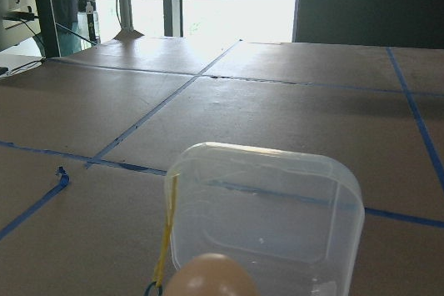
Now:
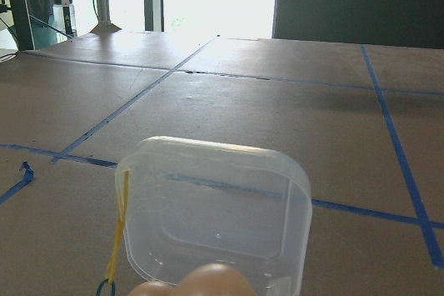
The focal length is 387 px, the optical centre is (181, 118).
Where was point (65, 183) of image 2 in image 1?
[99, 187]
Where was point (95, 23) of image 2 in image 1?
[118, 30]
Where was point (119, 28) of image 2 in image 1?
[141, 34]
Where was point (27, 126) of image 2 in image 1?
[59, 131]
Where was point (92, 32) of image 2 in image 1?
[115, 38]
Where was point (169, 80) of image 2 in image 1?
[195, 85]
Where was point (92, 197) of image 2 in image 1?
[127, 201]
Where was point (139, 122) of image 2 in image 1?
[168, 127]
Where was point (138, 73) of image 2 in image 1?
[164, 79]
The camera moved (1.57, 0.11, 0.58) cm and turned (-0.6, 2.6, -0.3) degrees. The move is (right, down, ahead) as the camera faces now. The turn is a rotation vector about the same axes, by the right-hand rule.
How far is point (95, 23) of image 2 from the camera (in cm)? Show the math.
Match in image 1: (118, 30)
Lens distortion: small
Without the rotation = (118, 30) rotated by (0.6, -2.6, 0.3) degrees = (100, 25)
Shift in x = 100 − 95 = 5 px, too small to triangulate
Depth by eye ≈ 129.9 cm
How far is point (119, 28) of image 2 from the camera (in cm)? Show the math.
Match in image 1: (141, 34)
Lens distortion: small
Without the rotation = (141, 34) rotated by (0.6, -2.6, 0.3) degrees = (123, 29)
Shift in x = 123 − 119 = 4 px, too small to triangulate
Depth by eye ≈ 130.4 cm
